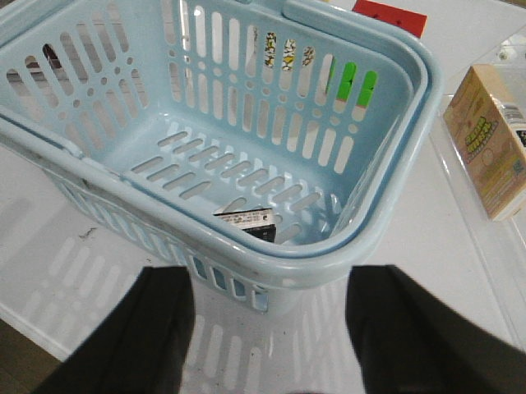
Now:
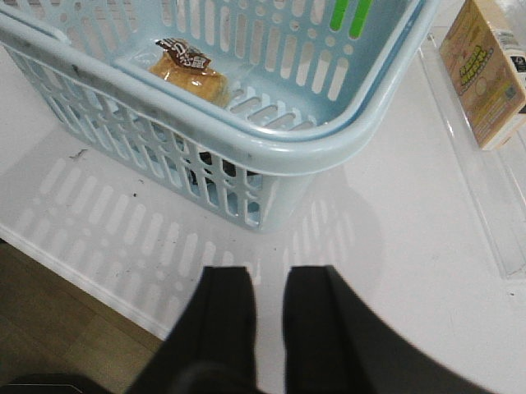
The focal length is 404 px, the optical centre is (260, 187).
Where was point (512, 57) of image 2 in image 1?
[517, 131]
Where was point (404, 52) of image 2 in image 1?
[408, 154]
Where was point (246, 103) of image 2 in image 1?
[253, 175]
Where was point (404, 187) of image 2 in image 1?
[416, 261]
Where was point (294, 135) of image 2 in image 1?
[301, 251]
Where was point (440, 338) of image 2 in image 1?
out of view
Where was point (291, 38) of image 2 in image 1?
[296, 116]
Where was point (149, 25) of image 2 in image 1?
[158, 101]
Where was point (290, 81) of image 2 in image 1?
[296, 154]
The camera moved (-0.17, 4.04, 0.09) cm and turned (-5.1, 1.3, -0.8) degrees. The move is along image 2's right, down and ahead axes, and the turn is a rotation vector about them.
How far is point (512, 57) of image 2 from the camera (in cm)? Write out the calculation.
Same point in image 1: (517, 131)
Lens distortion: small
Corrected for the turn = (517, 131) rotated by (5.1, -1.3, 0.8) degrees = (509, 98)
Disparity in y = 98 - 57 = 41 px
Pixels from centre = 98 - 187 = -89 px
Depth = (focal length × move down - pixels from centre × move ahead) / disparity = (404 × 4.04 - (-89) × 0.09) / 41 = (1632.16 - (-8.01)) / 41 = 1640.17 / 41 = 40.0 cm
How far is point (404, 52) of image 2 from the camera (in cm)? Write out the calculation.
Same point in image 1: (408, 154)
Lens distortion: small
Corrected for the turn = (408, 154) rotated by (5.1, -1.3, 0.8) degrees = (400, 120)
Disparity in y = 120 - 52 = 68 px
Pixels from centre = 120 - 187 = -67 px
Depth = (focal length × move down - pixels from centre × move ahead) / disparity = (404 × 4.04 - (-67) × 0.09) / 68 = (1632.16 - (-6.03)) / 68 = 1638.19 / 68 = 24.1 cm
